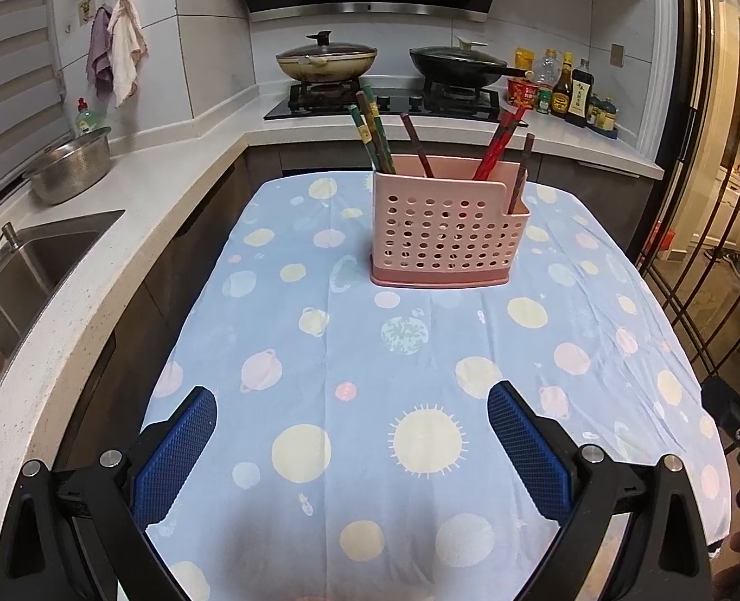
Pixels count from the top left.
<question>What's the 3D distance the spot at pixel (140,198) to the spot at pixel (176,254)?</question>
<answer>13.9 cm.</answer>
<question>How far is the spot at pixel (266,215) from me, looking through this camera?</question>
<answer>51.7 cm.</answer>
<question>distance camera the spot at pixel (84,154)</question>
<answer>50.1 cm.</answer>
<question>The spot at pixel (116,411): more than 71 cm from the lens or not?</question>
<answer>No.</answer>
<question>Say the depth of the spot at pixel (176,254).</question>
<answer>48.1 cm.</answer>
